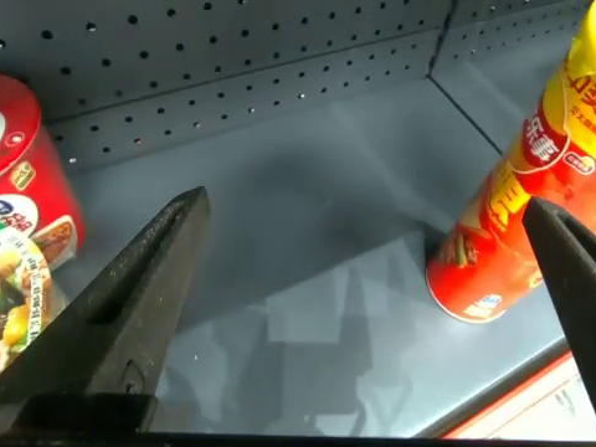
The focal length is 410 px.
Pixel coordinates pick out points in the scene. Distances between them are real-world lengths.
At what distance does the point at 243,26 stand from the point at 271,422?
0.275 meters

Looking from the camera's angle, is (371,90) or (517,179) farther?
(371,90)

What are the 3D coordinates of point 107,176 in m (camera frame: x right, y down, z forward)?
(-0.153, -0.038, 0.344)

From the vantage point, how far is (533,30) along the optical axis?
0.456 meters

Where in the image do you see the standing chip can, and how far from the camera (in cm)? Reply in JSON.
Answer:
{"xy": [570, 162], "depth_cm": 15.8}

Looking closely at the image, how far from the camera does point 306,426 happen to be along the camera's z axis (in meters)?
0.254

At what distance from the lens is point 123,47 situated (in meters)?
0.282

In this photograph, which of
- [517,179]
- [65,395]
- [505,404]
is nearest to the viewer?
[65,395]

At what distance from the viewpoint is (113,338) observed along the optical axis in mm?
76

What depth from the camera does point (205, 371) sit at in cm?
27.1

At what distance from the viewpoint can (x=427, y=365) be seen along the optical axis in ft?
0.901

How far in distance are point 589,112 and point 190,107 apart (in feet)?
0.934

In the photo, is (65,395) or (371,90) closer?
(65,395)

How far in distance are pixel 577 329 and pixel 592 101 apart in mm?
99

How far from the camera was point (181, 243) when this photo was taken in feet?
0.363

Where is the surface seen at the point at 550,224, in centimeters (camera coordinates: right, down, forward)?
(6.9, 0.0, 10.4)

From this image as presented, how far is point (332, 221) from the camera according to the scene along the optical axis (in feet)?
1.091

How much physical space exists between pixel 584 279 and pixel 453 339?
21.4 centimetres
